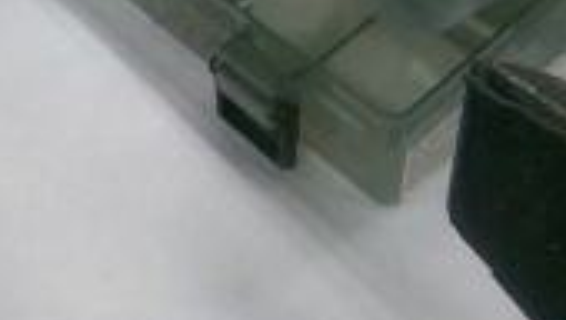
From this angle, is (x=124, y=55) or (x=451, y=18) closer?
(x=451, y=18)

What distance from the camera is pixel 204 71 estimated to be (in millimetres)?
215

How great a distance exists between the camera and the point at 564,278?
88 mm

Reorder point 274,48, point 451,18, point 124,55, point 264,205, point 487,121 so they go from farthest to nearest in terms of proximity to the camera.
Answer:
point 124,55
point 264,205
point 274,48
point 451,18
point 487,121

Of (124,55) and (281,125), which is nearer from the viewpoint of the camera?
(281,125)

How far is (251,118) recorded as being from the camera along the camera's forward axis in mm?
188

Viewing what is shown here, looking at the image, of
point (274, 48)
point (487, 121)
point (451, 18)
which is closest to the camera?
point (487, 121)

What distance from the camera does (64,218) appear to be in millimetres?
191

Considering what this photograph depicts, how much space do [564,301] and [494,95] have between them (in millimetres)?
26

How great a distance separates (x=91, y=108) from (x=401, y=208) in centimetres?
9.3

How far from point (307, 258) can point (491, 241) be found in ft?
0.281

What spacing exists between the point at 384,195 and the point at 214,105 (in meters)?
0.056

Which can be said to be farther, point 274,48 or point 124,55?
point 124,55

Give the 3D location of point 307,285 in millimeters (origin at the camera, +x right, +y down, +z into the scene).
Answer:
(5, 30, 178)

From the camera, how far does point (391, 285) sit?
0.580ft

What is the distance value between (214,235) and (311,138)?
3.5 cm

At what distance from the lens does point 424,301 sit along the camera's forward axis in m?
0.174

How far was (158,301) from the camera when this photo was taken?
0.581 feet

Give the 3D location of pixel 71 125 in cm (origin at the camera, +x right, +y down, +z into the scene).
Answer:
(-6.3, -1.0, 20.8)

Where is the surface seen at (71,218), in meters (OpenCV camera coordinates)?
(-0.057, 0.016, 0.191)

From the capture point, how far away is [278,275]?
17.9 cm

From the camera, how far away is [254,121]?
0.188 meters

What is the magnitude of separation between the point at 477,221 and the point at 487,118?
0.014 metres
